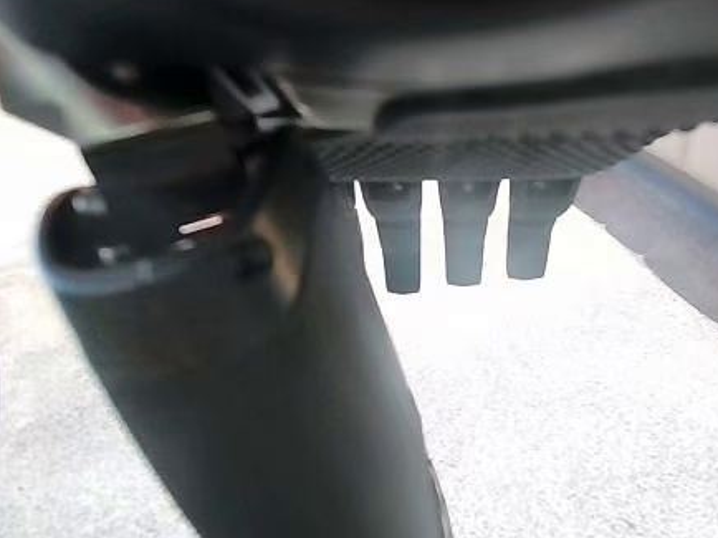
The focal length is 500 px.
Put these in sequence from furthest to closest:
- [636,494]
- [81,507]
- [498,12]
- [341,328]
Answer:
[81,507] > [636,494] > [341,328] > [498,12]

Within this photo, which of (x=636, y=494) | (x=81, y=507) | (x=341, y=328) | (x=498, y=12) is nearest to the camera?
(x=498, y=12)

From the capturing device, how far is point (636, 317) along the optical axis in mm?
603

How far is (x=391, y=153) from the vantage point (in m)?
0.067

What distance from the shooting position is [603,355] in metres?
0.560

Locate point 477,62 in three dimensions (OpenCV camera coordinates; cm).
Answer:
(1.2, -2.0, 4.9)

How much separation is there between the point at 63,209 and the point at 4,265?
44.61 inches

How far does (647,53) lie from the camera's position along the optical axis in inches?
1.78

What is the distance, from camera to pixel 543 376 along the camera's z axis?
551mm

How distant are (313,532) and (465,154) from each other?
6.0 centimetres

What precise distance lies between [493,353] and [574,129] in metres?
0.576

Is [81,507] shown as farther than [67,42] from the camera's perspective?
Yes

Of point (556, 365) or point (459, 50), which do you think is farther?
point (556, 365)

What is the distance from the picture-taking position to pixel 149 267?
58 mm

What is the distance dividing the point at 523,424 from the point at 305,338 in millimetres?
498

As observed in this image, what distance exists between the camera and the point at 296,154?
0.064 m

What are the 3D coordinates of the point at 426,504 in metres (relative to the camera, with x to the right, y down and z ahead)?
(0.012, 0.044, 0.088)

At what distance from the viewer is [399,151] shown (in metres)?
0.066

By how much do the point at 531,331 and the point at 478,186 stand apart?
1.863 ft

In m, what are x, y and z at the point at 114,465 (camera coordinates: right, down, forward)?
(-0.272, 0.222, 0.579)

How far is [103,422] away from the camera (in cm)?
63.8

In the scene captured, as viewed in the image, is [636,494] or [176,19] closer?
[176,19]

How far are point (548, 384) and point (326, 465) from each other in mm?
527
